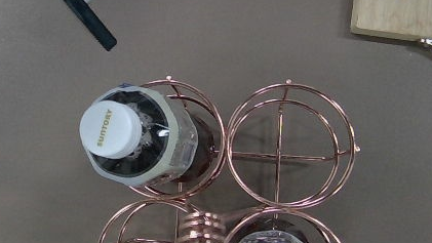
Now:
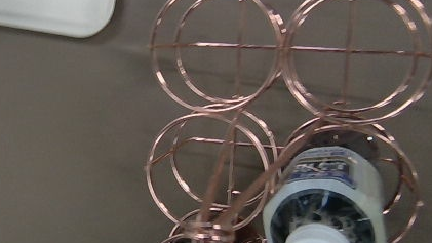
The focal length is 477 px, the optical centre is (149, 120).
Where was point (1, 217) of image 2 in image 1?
out of view
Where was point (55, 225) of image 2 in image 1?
out of view
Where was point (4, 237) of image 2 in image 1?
out of view
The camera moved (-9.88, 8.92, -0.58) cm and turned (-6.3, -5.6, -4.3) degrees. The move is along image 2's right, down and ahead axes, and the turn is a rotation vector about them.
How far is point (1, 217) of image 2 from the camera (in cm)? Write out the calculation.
Same point in image 1: out of view, so can't triangulate
Depth by eye ≈ 52.2 cm
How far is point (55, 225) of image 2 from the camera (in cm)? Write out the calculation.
Same point in image 1: out of view, so can't triangulate
Depth by eye ≈ 50.9 cm
